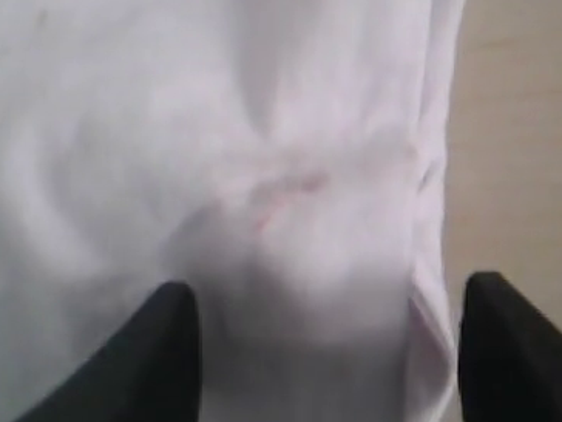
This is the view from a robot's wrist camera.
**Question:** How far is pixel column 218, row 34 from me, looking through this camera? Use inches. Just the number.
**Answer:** 6

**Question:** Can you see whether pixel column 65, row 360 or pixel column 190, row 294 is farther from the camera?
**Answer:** pixel column 65, row 360

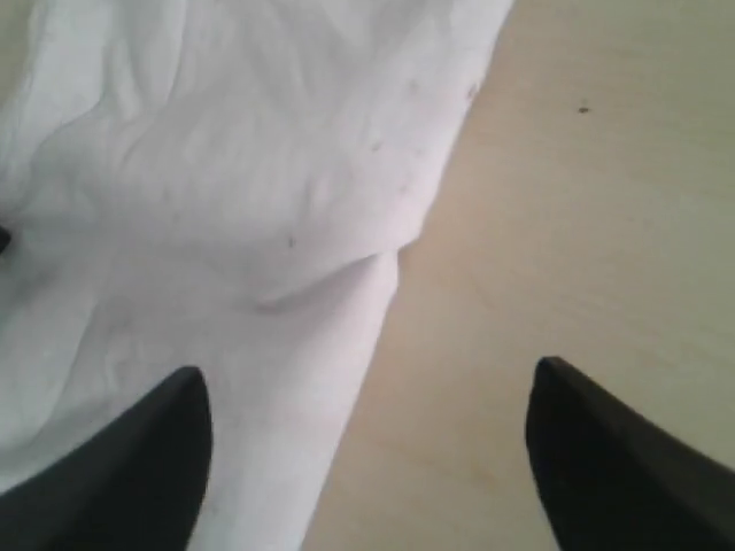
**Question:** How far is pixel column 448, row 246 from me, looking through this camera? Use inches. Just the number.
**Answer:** 8

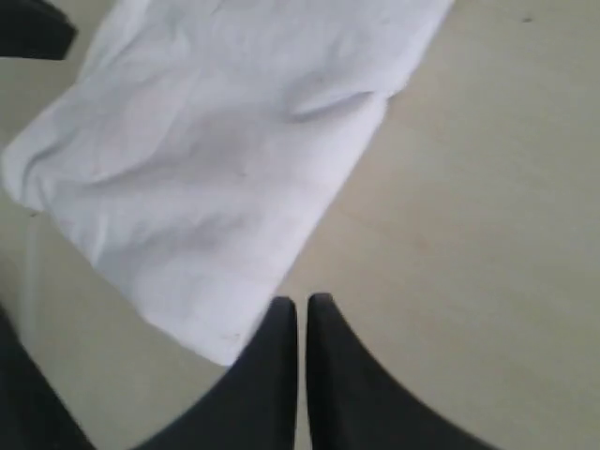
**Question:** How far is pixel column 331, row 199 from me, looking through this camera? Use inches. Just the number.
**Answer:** 10

